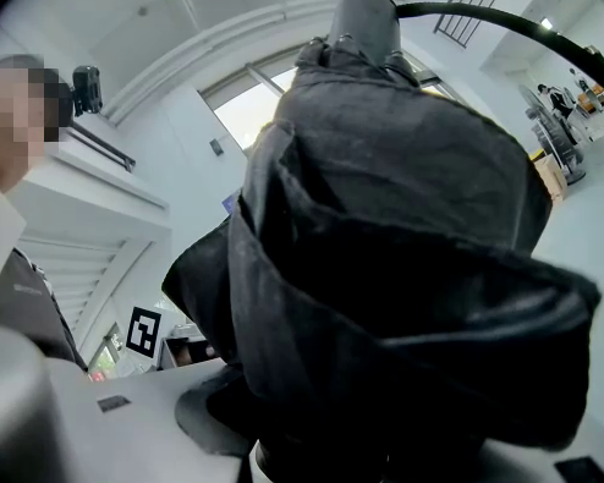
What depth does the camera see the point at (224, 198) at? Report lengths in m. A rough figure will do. It's about 1.8 metres away.
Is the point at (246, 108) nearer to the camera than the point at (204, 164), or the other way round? Closer: the point at (204, 164)
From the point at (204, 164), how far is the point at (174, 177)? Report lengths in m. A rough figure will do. Close to 0.4 metres.
